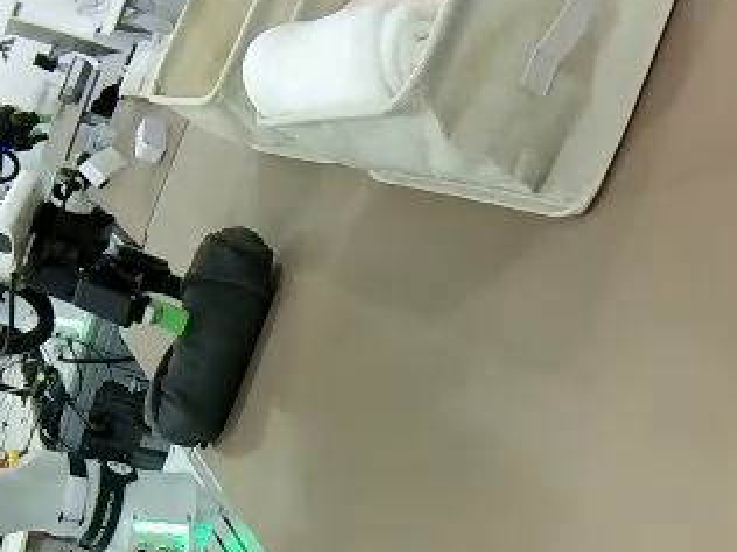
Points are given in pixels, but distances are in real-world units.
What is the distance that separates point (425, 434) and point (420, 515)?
0.054 m

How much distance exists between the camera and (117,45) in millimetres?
2760

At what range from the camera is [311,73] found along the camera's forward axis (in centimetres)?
53.4

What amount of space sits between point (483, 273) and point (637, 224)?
0.125 metres

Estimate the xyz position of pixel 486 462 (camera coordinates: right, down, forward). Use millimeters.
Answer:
(68, 106, 476)

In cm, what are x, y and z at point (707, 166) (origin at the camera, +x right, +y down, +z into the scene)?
(17.2, -5.9, 40.9)

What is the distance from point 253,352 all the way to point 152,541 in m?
0.435

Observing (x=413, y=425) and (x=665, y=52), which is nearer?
(x=665, y=52)

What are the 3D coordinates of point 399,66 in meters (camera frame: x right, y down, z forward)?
(0.018, -0.118, 0.466)

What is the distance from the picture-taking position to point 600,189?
471 millimetres

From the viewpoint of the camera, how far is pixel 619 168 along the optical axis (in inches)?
18.26

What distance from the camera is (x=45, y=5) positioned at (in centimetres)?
467.9

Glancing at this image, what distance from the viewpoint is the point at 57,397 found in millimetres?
2158

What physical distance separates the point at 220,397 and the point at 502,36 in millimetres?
467

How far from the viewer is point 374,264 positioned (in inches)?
26.00

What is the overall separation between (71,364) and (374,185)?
5.394ft

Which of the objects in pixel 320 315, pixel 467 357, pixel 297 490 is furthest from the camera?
pixel 320 315

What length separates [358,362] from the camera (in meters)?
0.631

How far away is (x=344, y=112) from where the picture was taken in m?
0.476

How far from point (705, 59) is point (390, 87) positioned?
175 mm

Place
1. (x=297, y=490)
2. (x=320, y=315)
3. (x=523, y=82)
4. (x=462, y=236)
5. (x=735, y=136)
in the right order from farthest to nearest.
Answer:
(x=320, y=315) > (x=297, y=490) > (x=462, y=236) > (x=523, y=82) > (x=735, y=136)

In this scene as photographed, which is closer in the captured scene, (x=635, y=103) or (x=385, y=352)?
(x=635, y=103)

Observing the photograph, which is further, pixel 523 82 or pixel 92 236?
pixel 92 236
